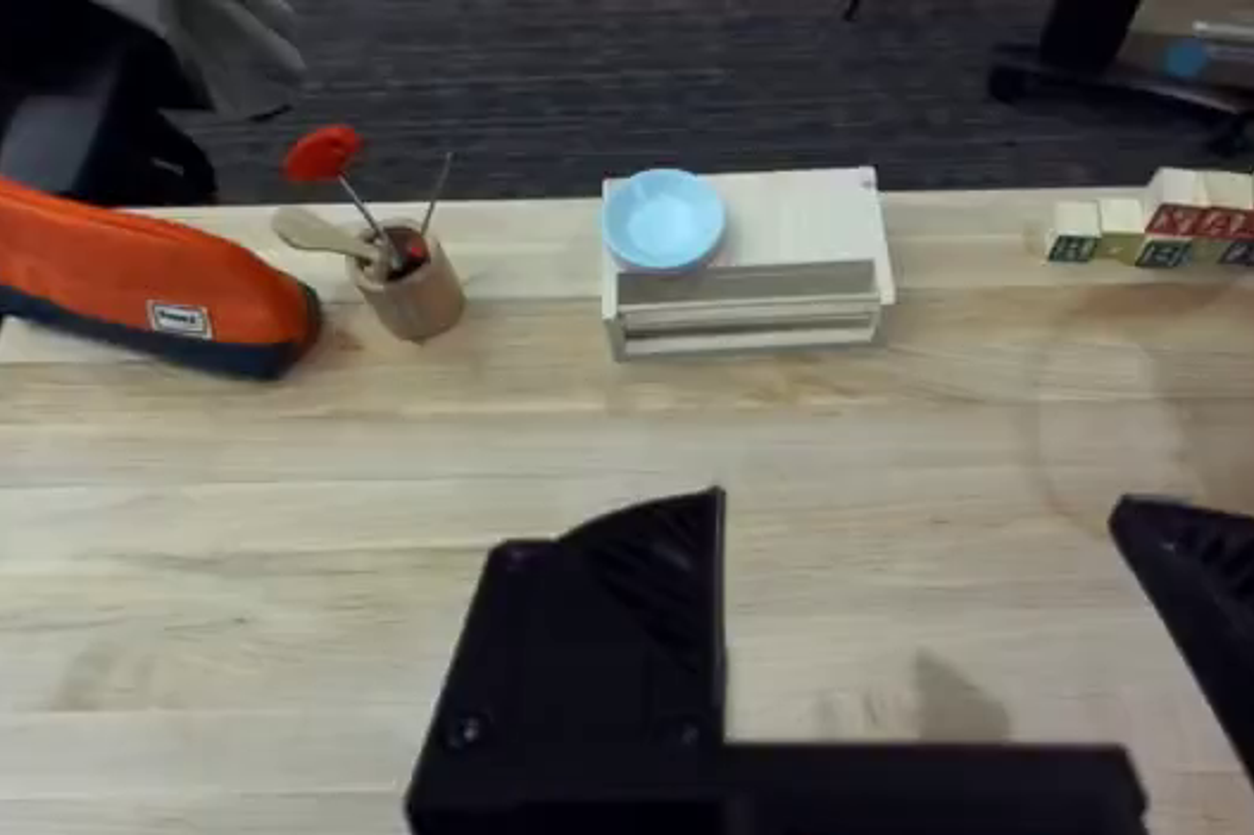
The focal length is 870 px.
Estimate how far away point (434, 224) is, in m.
0.64
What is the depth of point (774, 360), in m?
0.59
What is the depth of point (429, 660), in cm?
50.4
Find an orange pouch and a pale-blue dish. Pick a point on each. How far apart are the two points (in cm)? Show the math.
Orange pouch: pixel (108, 274), depth ~ 54.1 cm
Pale-blue dish: pixel (665, 210), depth ~ 56.2 cm
Difference across the image ~ 34.9 cm
Depth difference = 56.2 - 54.1 = 2.1 cm
Total distance = sqrt(difference across the image**2 + depth difference**2) = sqrt(34.9**2 + 2.1**2) = 35.0 cm
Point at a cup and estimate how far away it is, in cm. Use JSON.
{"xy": [415, 300], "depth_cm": 56.5}
